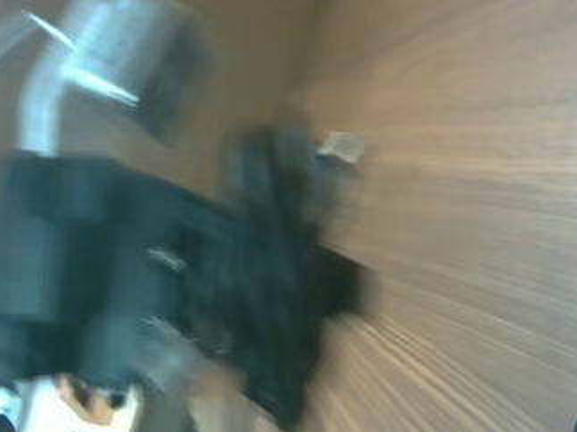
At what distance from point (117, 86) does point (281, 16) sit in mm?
755

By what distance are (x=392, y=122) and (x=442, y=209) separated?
5.72 inches

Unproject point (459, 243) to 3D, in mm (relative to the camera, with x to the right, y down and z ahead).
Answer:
(118, 19, 394)

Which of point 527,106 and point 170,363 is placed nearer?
point 170,363

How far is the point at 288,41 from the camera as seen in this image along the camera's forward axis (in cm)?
91.0

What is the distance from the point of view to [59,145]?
8.21 inches

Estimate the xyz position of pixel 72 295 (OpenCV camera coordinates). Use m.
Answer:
(-0.063, 0.023, 0.170)

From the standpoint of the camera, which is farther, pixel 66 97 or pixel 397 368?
pixel 397 368

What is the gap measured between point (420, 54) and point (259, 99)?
0.415m

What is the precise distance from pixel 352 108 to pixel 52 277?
515 millimetres

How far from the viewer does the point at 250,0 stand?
885mm

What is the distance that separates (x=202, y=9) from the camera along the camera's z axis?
0.869 meters

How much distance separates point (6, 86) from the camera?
0.817 meters

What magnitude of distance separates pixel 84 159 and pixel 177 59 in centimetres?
6.9

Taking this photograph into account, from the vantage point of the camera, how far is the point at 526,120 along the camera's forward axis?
369mm

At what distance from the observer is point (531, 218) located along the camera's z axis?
0.337 metres

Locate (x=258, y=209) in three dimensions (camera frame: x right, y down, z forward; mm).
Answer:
(-9, -2, 181)

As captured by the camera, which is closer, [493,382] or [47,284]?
[47,284]

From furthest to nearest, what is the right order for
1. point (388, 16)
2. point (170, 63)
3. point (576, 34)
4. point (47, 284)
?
point (388, 16), point (576, 34), point (170, 63), point (47, 284)

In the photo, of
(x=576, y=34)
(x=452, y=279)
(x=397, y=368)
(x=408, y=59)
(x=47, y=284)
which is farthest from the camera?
(x=408, y=59)

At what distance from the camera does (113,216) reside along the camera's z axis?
174mm

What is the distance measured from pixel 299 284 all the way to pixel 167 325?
42mm

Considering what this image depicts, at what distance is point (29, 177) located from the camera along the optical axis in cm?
16.7
